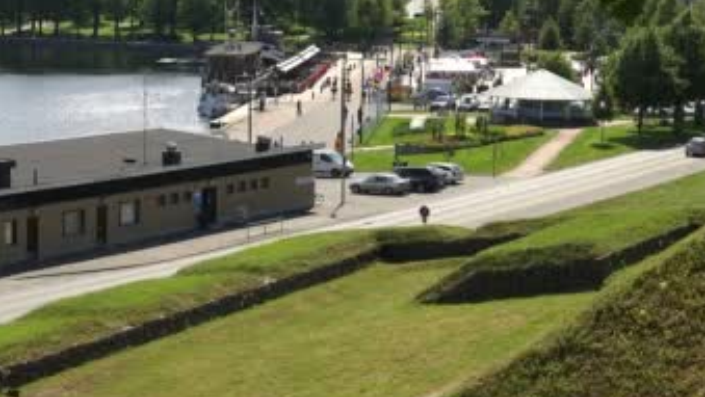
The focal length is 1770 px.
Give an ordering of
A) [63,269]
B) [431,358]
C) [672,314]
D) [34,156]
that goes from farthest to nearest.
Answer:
[34,156] > [63,269] > [431,358] > [672,314]

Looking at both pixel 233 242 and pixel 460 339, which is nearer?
pixel 460 339

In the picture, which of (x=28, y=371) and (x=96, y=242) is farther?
(x=96, y=242)

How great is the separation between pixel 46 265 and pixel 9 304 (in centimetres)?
713

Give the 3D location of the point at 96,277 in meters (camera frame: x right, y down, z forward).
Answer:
(-7.24, 2.23, 49.86)

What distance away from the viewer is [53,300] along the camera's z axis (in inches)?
1774

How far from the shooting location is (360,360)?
34.5 m

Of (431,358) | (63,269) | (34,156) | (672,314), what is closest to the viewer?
(672,314)

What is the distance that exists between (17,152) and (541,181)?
21548mm

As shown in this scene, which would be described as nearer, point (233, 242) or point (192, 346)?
point (192, 346)

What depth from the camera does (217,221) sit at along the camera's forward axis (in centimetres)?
6119

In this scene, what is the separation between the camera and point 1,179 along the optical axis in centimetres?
5317

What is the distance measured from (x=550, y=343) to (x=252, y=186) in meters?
37.0

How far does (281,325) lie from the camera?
4016 cm

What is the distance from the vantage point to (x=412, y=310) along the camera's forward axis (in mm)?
39437

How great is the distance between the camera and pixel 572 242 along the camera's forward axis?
133ft

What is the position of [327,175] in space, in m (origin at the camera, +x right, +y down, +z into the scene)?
(-1.05, -0.96, 74.36)

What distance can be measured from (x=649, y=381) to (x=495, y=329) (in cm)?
1015

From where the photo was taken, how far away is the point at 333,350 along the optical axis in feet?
118

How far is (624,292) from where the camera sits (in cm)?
2769

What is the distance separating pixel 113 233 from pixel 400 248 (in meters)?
11.8

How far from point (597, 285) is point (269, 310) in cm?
798

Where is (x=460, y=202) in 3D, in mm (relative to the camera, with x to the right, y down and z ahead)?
(4008, 156, 65589)
